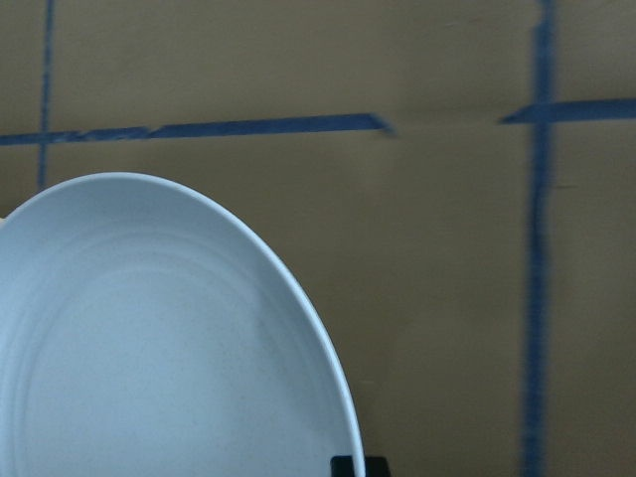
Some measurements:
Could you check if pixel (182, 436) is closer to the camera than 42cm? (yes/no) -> Yes
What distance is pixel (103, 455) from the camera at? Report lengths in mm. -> I'd estimate 203mm.
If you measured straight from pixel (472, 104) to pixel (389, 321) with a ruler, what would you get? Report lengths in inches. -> They're about 5.1in apart.
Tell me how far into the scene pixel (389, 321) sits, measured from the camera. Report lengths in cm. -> Roughly 26.6cm.
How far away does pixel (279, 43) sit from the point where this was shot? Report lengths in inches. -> 11.9in.
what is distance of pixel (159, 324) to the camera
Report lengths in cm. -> 19.8cm.
